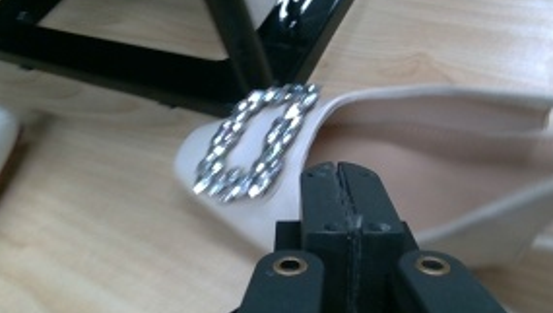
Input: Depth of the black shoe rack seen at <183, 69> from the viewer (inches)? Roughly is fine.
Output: around 10 inches
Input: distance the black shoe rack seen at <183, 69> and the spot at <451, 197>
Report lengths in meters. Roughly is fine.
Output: around 0.16 meters
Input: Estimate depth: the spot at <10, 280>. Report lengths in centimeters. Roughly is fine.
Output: around 21 centimeters
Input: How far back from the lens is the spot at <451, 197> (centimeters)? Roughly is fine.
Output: around 16 centimeters
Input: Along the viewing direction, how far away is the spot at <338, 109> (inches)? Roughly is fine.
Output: around 7 inches
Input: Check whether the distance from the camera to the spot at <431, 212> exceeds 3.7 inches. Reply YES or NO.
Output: YES
